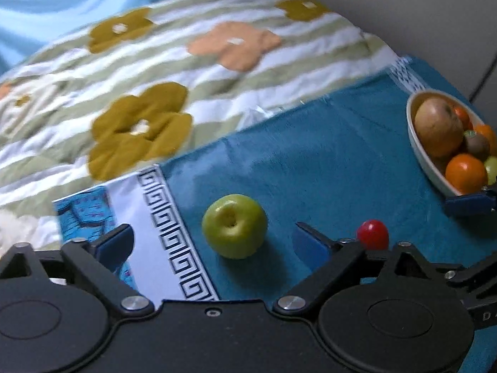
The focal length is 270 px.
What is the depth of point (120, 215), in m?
0.258
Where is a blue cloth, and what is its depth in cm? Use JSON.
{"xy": [318, 164], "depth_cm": 27.5}
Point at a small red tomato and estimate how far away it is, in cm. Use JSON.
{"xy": [372, 234], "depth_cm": 20.0}
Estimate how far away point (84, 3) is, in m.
1.062
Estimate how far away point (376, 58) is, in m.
0.664
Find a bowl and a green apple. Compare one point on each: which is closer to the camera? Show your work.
Bowl: at (420, 147), depth ≈ 23.4 cm
Green apple: at (235, 226), depth ≈ 19.8 cm
Compare the depths: 19.8 < 23.4
Closer to the camera: green apple
